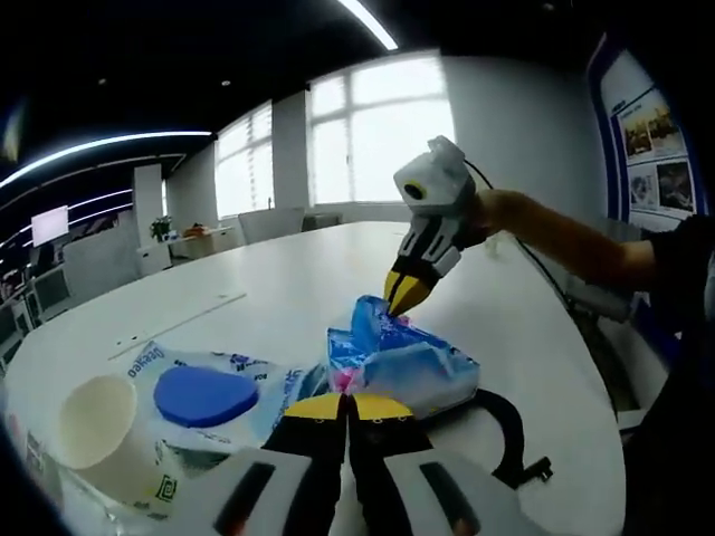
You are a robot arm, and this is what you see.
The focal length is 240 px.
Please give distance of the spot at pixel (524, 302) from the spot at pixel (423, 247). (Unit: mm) 234 millimetres
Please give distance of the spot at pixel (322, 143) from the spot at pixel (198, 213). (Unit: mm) 3669 millimetres
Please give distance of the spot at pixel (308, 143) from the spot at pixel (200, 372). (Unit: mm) 3002 millimetres
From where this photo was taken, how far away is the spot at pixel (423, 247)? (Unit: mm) 261 millimetres
